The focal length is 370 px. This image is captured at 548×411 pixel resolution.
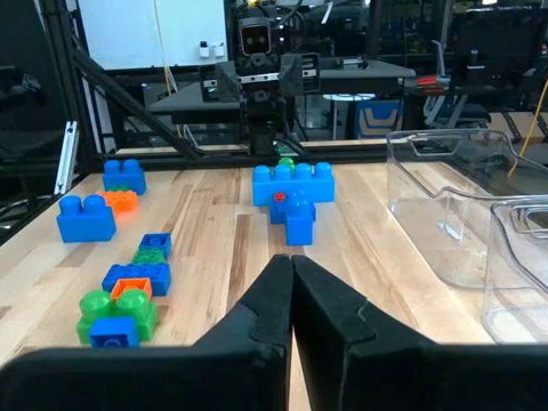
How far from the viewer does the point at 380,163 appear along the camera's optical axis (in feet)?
2.502

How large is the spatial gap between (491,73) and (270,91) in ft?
7.154

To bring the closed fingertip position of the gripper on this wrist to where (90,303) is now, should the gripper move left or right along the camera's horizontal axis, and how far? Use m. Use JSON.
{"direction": "left", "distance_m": 0.167}

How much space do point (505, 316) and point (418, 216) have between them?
21.0 centimetres

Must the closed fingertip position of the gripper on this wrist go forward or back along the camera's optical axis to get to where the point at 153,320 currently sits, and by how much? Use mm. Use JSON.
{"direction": "forward", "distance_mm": 227}

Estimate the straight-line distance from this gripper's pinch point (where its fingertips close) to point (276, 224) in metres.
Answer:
0.416

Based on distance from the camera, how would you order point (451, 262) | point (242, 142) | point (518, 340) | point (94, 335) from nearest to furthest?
point (94, 335) → point (518, 340) → point (451, 262) → point (242, 142)

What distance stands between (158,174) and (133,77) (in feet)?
8.730

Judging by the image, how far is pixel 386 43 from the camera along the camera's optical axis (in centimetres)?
382.2

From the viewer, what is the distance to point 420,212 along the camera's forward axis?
55.0cm

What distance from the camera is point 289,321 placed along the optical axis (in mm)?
69

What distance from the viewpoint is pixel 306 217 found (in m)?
0.456

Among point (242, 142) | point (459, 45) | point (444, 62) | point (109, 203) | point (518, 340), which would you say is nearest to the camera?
point (518, 340)

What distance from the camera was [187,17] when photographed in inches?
114.85

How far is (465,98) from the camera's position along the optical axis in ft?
9.027

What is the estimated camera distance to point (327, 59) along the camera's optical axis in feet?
3.721

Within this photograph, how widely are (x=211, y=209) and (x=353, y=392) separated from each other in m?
0.530

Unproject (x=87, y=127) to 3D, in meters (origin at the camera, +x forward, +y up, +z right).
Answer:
(0.702, 0.151, -0.361)

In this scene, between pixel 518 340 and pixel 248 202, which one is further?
pixel 248 202

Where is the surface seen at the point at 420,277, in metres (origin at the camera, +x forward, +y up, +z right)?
(0.405, -0.078, 0.157)

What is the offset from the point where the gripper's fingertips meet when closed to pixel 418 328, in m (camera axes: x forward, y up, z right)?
(0.227, -0.091, 0.123)

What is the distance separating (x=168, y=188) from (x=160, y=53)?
8.938 ft

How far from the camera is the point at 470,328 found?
33.6 centimetres

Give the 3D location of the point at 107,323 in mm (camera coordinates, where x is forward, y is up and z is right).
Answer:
(300, -98, -137)

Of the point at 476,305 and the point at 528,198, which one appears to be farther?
the point at 476,305

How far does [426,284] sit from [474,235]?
0.137 m

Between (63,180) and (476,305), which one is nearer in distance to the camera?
(476,305)
